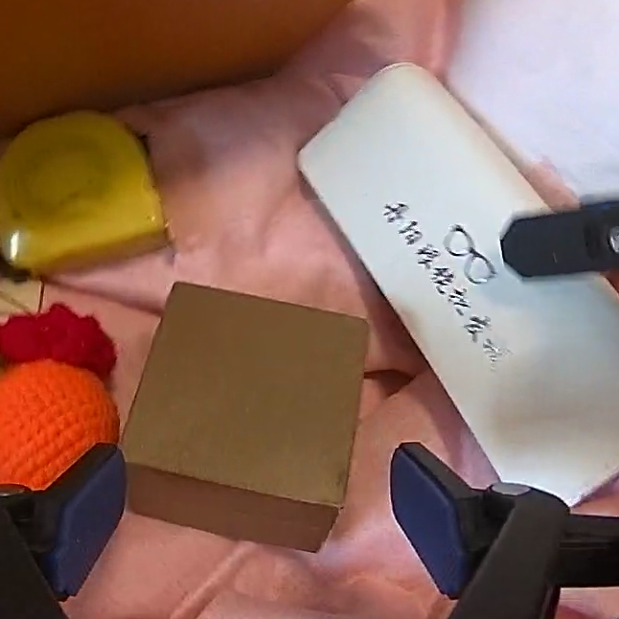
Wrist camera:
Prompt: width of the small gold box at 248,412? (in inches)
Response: 2.2in.

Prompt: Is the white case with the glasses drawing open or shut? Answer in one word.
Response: Shut

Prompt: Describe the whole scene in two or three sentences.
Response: Several objects rest on wrinkled pink fabric: a brownish-gold box in the middle, a white case with dark writing on the right, and a yellow rounded object and an orange and red crocheted item on the left. Black gripper fingers with dark blue pads reach in from the bottom, and another dark piece pokes in from the right over the white case.

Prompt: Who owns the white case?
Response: The photo can't tell.

